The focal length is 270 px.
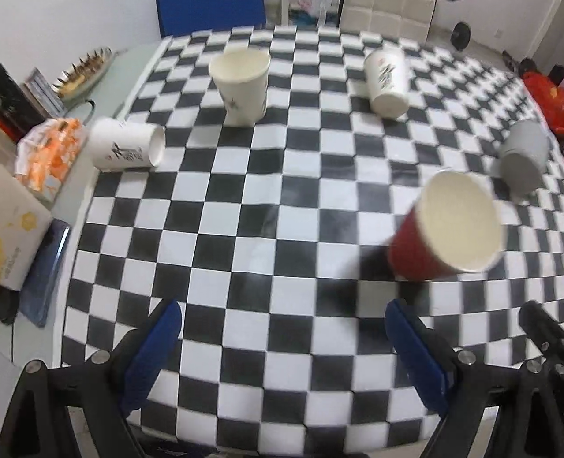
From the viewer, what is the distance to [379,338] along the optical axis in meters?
0.248

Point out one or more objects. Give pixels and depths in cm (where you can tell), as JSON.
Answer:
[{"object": "checkered tablecloth", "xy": [280, 198], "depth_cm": 30.5}, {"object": "white printed cup", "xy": [125, 144], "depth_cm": 27.6}, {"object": "red paper cup", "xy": [448, 228], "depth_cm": 18.1}, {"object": "snack bag", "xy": [48, 156]}, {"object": "grey cup", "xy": [522, 156]}]

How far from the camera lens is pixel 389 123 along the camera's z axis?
0.345 metres

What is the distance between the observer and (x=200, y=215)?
0.981ft

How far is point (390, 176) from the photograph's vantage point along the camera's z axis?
1.029ft

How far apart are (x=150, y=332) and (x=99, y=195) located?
0.315 m

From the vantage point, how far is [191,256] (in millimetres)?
282

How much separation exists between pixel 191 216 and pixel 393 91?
29.9 centimetres

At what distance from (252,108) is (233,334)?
0.264m

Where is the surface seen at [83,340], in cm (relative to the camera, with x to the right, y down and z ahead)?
(-24.1, 13.8, 24.4)

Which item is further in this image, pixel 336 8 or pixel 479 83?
pixel 336 8

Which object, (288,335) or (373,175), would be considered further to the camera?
(373,175)

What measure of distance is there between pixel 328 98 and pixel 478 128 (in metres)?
0.267

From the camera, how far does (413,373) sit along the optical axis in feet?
0.264

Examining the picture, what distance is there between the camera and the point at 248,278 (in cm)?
27.3

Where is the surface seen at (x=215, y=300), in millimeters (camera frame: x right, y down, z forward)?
(-67, 73, 265)

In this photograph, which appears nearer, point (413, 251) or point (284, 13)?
point (413, 251)

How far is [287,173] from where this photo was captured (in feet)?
1.037
